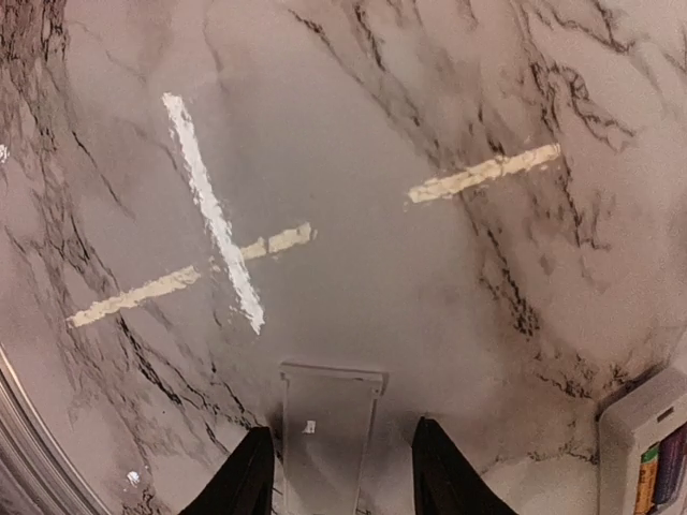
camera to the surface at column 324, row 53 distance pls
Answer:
Approx. 7.5cm.
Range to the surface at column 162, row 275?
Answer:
Approx. 8.9cm.
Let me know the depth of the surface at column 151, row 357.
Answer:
Approx. 9.5cm.
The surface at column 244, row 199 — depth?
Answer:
Approx. 8.3cm.
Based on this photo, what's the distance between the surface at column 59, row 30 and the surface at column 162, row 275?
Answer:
Approx. 8.3cm.
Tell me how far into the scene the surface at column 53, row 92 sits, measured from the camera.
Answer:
Approx. 7.9cm.
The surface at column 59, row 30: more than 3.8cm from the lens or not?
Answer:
Yes.
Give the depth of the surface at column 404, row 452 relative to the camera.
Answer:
Approx. 9.7cm.
